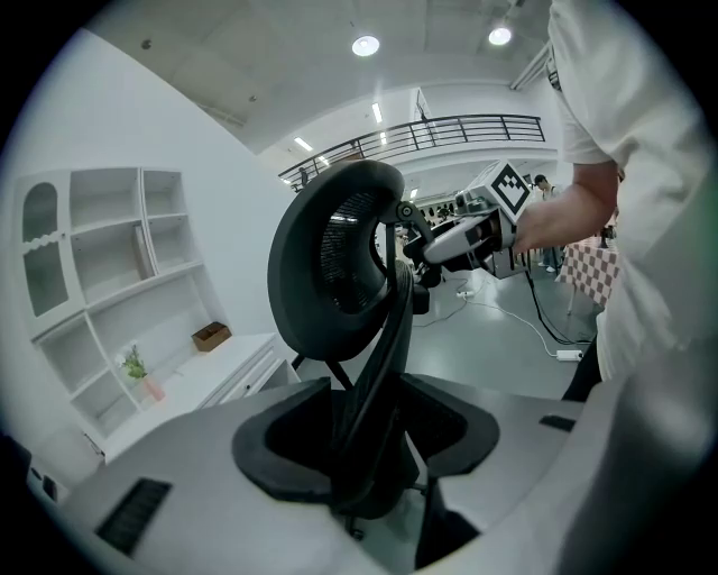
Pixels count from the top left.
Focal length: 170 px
Is the camera more than 20 inches away from the surface at 238,182? True or false? true
Please estimate how far the surface at 238,182 lies from the surface at 505,385. Give it in inches. About 109.9 inches apart.
How far does the surface at 484,276 lie from the point of view of this shot, in inches? 105.5 inches from the camera.
